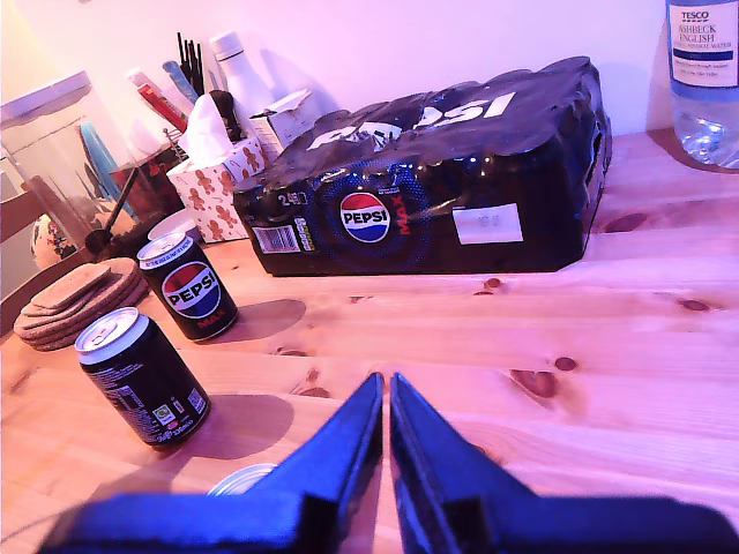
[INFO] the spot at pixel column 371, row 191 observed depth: 0.523 metres
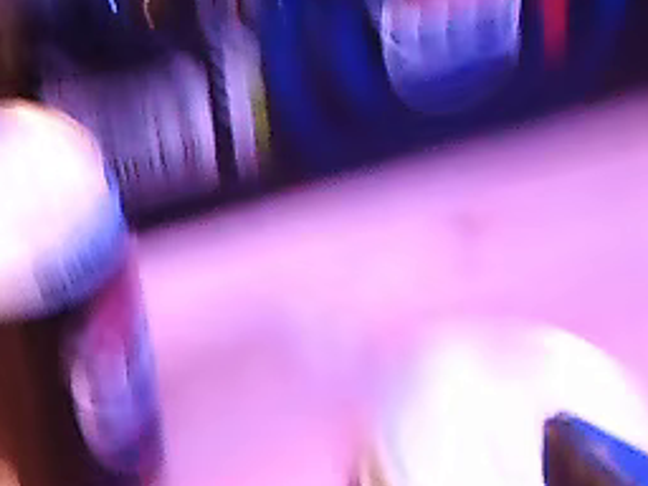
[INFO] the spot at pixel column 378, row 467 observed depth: 0.228 metres
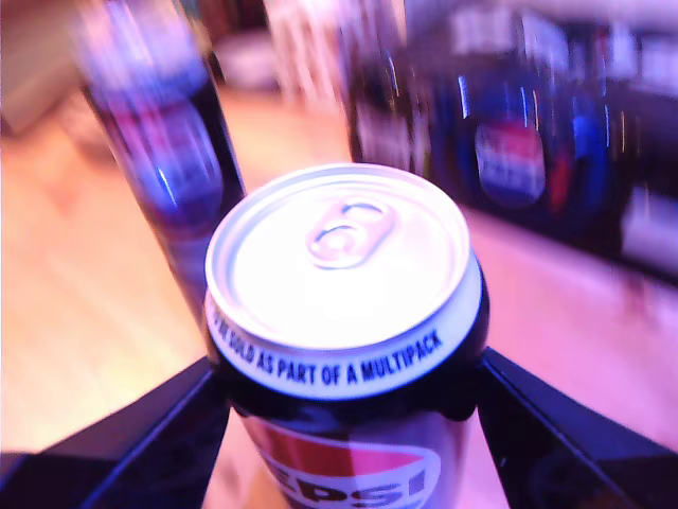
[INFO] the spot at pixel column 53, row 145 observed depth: 0.681 metres
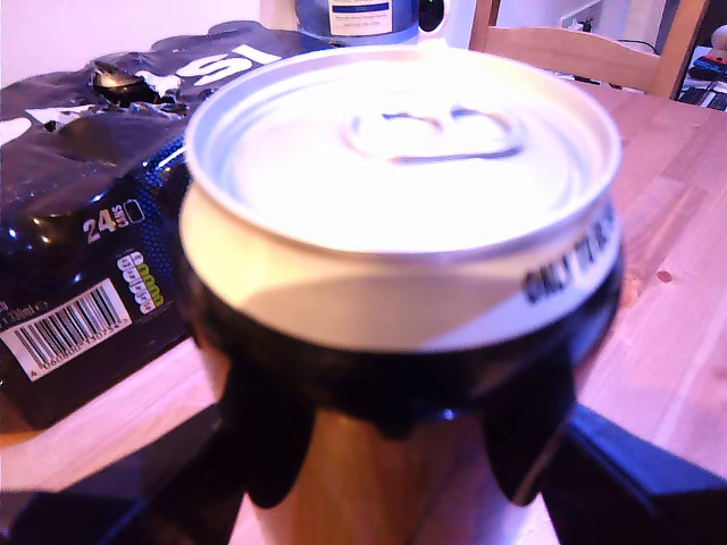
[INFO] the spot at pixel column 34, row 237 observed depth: 0.263 metres
